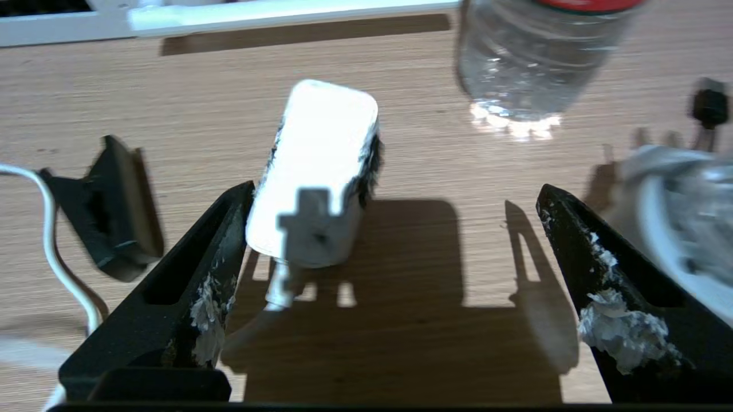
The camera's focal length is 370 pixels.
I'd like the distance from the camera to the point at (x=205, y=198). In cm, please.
16.0
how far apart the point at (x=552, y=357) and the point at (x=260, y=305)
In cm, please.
10.9
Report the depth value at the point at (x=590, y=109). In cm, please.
18.6
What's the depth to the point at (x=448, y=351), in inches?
5.2
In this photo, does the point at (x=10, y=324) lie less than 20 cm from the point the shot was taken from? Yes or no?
yes
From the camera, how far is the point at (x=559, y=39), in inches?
5.3
